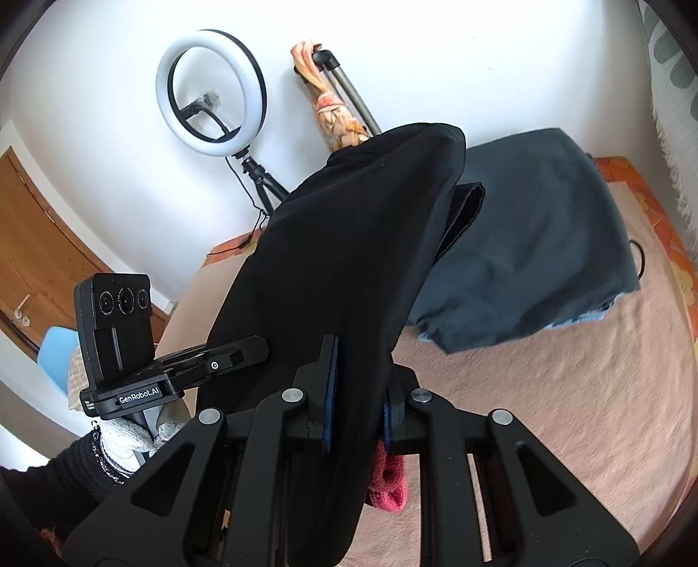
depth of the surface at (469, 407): 217 millimetres
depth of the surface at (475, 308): 219 millimetres
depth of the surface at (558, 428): 155 millimetres
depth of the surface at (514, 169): 259 millimetres
